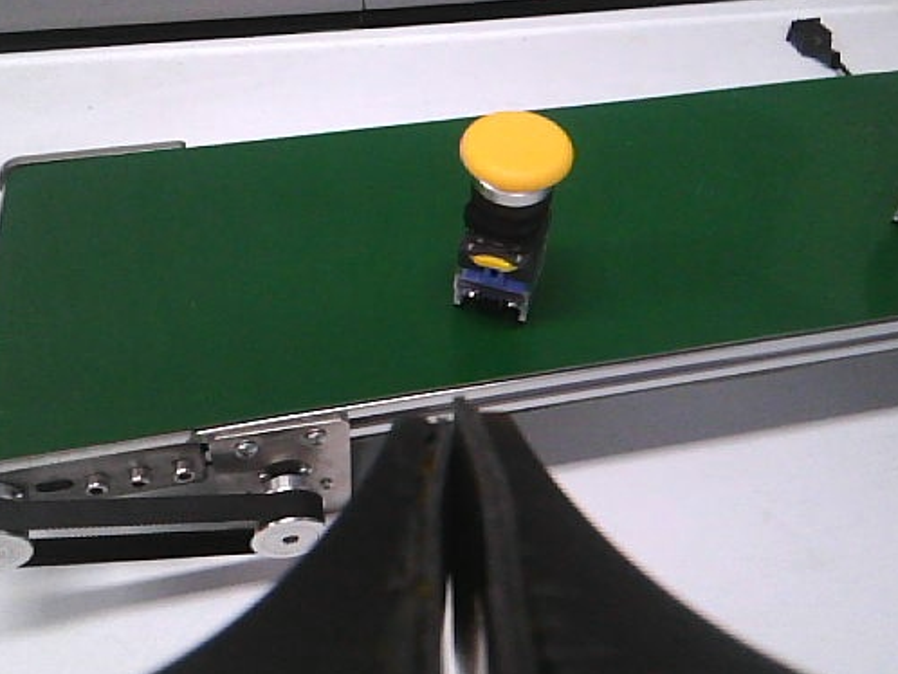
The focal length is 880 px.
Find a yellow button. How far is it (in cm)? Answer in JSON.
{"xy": [520, 152], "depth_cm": 28.6}
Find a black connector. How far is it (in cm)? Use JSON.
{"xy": [808, 35], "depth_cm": 57.8}
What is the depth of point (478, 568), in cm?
9.7
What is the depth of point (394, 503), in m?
0.092
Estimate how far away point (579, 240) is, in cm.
37.2
